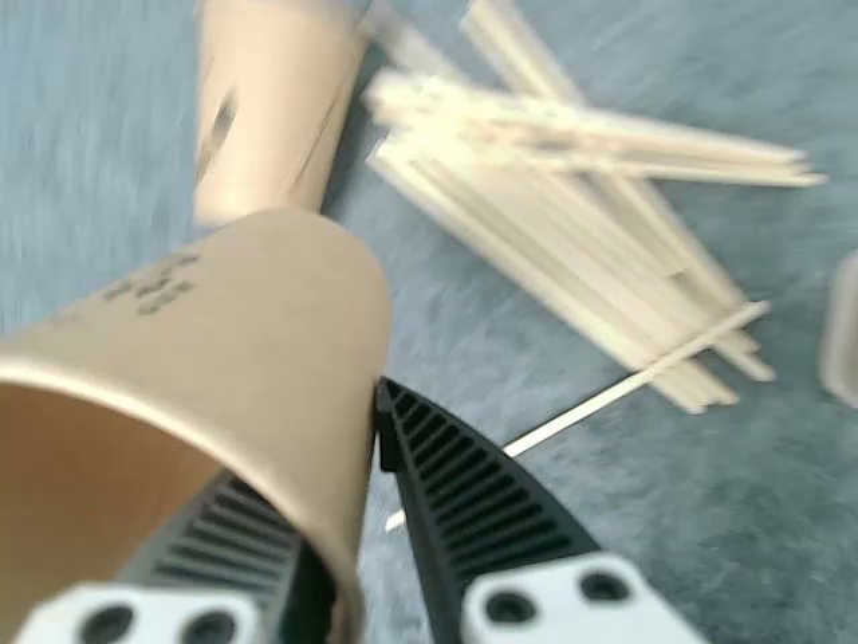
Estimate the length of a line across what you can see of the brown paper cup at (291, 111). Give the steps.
Physical size ≈ 6.2 cm
Endpoints: (199, 110), (344, 113)
Apparent size = √((344 - 199)² + (113 - 110)²) = 145 px
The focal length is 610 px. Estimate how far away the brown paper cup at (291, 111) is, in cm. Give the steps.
Depth = focal length × physical size / apparent size = 610 × 6.2 / 145 = 26.1 cm
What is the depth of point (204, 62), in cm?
26.4
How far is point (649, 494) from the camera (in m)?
0.279
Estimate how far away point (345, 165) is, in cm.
30.1
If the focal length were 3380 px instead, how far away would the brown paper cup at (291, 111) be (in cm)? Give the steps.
Depth = focal length × physical size / apparent size = 3380 × 6.2 / 145 = 144.5 cm
